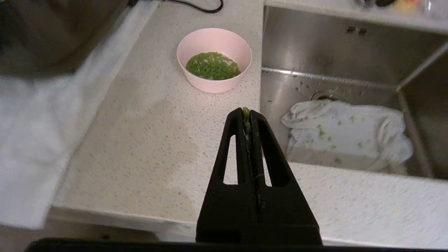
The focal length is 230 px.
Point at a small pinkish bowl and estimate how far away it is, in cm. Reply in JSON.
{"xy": [214, 87], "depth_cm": 33.5}
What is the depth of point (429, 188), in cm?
29.7
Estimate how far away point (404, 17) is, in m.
0.512
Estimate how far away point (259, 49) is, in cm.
42.1
